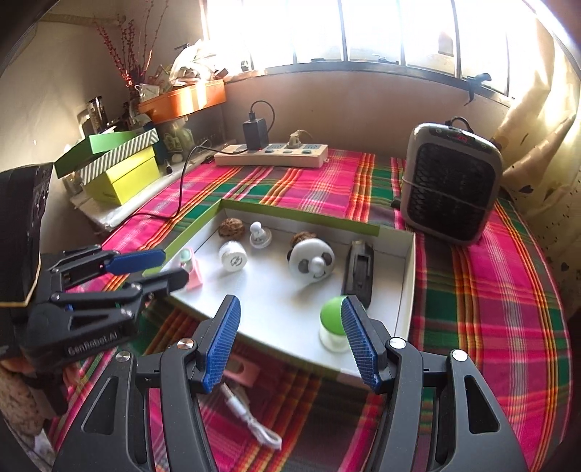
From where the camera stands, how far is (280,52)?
0.439 m

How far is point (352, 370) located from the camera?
0.143 metres

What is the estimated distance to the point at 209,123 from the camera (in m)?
0.572

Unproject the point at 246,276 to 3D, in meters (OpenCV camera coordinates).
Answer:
(-0.043, 0.033, 0.224)

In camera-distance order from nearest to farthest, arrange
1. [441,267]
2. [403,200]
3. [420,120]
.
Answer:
1. [441,267]
2. [403,200]
3. [420,120]

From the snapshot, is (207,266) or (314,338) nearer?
(314,338)

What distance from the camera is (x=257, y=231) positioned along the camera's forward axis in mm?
232

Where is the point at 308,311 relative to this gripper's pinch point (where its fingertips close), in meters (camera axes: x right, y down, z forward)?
(0.016, 0.022, 0.059)

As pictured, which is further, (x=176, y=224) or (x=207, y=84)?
(x=207, y=84)

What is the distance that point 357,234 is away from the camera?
0.736 feet

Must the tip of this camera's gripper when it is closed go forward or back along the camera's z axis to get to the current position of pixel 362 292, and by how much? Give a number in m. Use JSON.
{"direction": "forward", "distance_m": 0.044}

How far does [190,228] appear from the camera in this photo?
24.4cm

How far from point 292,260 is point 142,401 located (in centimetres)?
16.7

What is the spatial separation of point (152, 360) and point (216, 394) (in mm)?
101

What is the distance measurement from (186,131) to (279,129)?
0.862ft

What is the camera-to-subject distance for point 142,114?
1.597 feet

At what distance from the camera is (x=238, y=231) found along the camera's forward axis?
0.253 m

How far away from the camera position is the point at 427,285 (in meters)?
0.190

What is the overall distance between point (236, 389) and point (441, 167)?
274mm

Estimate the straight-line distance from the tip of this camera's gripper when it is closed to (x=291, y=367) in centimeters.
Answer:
6.2

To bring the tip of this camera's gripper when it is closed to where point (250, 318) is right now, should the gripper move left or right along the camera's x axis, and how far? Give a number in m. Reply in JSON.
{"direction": "left", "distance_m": 0.035}

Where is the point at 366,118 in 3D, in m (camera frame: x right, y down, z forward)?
(0.188, -0.301, 0.453)

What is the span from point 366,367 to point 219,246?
226mm

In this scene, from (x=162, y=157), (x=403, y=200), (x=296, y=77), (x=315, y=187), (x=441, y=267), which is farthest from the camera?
(x=162, y=157)

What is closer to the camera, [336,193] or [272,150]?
[336,193]

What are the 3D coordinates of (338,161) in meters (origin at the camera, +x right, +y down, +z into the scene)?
(0.101, -0.165, 0.422)

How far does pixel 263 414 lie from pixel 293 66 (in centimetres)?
66.5
